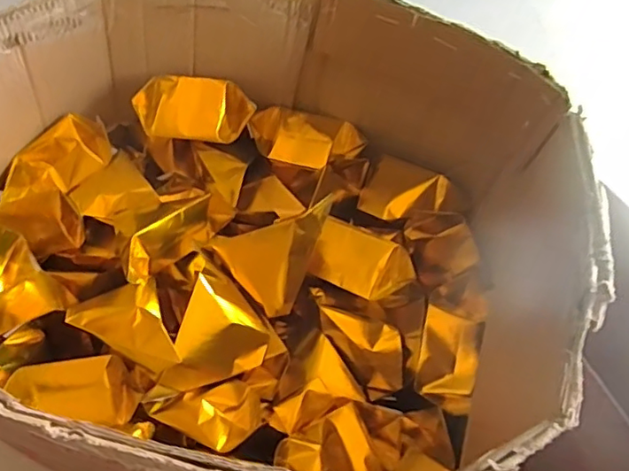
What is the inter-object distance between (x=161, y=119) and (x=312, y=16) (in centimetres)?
21.0

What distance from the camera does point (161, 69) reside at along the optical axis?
684mm

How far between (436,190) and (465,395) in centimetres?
23.8

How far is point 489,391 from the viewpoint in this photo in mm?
536

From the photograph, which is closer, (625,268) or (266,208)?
(266,208)

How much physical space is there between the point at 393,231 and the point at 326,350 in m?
0.175

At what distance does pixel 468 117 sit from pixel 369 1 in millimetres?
161

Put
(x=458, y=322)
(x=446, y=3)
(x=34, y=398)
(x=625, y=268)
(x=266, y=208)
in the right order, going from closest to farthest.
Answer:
(x=34, y=398) < (x=458, y=322) < (x=266, y=208) < (x=625, y=268) < (x=446, y=3)

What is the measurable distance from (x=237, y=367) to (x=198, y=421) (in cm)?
6.3

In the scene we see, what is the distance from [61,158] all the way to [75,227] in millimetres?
99

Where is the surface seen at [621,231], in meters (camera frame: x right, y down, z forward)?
(0.395, -0.004, 0.800)

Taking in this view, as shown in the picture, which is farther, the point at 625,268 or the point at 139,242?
the point at 625,268

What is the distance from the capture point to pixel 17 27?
543mm

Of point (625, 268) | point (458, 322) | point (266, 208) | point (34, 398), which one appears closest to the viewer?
point (34, 398)

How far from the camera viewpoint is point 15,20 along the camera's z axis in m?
0.538

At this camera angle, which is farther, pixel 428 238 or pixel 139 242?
pixel 428 238

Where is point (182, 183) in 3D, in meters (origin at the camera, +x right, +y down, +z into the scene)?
(-0.169, -0.066, 0.716)

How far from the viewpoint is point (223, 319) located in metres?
0.558

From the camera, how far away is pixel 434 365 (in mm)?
581

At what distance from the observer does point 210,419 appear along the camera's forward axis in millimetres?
532

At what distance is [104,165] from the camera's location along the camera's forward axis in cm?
68.3

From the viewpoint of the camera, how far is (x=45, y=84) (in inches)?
24.30

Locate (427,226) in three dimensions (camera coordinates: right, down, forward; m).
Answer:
(0.121, -0.010, 0.646)
